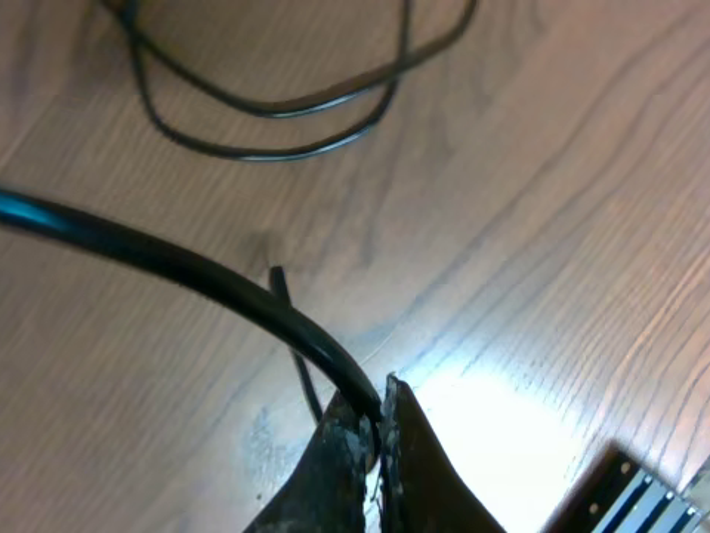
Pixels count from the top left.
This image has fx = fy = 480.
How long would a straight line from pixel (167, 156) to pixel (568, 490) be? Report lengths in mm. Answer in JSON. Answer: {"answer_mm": 314}
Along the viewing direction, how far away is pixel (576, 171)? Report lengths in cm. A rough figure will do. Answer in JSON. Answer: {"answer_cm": 28}
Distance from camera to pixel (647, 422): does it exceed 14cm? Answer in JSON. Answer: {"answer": true}
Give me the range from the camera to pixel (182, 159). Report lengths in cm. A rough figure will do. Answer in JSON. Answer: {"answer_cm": 25}
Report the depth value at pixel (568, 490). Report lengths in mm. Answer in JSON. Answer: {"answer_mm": 305}
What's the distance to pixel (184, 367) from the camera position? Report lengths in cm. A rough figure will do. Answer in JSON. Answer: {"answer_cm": 27}
